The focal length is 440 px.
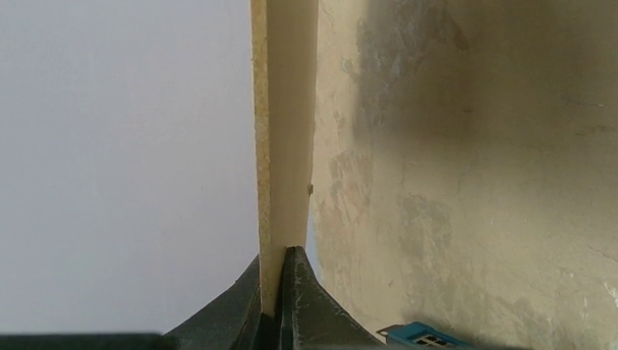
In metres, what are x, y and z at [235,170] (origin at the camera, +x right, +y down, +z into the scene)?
(-0.112, -0.007, 0.668)

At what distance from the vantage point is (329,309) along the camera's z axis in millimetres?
90

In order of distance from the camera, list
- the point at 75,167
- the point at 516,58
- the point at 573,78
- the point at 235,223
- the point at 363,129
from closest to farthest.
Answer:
1. the point at 573,78
2. the point at 516,58
3. the point at 363,129
4. the point at 75,167
5. the point at 235,223

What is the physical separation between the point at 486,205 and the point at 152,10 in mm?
511

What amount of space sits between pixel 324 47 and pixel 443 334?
0.384m

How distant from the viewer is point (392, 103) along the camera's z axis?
484 mm

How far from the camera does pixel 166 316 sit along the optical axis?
62.6cm

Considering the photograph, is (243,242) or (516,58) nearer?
(516,58)

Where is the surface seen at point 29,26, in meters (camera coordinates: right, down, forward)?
(-0.356, -0.188, 0.551)

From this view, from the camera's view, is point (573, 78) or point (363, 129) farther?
point (363, 129)

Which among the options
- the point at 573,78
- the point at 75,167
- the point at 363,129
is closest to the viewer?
the point at 573,78

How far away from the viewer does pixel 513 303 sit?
375mm

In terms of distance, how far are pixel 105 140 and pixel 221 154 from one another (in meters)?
0.161

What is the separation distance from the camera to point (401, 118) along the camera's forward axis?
473mm

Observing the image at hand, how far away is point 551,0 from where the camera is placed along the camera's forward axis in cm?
31.3

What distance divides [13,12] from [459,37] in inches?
20.99

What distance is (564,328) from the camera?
33.6cm

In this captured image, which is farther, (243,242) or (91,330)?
(243,242)

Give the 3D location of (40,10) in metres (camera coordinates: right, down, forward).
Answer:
(-0.345, -0.211, 0.557)

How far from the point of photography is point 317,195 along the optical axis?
66.5 cm

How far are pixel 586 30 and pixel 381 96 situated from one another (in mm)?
230

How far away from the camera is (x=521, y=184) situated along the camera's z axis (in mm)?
354

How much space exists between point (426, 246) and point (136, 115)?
1.384 ft
